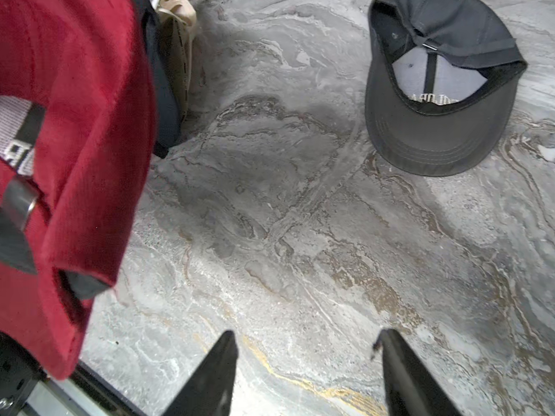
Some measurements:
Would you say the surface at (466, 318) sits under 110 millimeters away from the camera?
nope
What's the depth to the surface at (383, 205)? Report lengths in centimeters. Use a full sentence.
The range from the camera to the surface at (383, 205) is 32.8 centimeters.
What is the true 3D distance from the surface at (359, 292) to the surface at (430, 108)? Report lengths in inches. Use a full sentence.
The actual distance between the surface at (359, 292) and the surface at (430, 108) is close to 9.0 inches.
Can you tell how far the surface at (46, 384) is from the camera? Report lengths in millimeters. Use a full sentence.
From the lens, the surface at (46, 384) is about 385 millimeters away.
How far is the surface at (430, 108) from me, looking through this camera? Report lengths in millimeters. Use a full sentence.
Along the camera's viewing axis, the surface at (430, 108) is 333 millimeters out.
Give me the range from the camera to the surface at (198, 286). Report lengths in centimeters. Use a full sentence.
The estimated depth of the surface at (198, 286) from the camera is 36.8 centimeters.
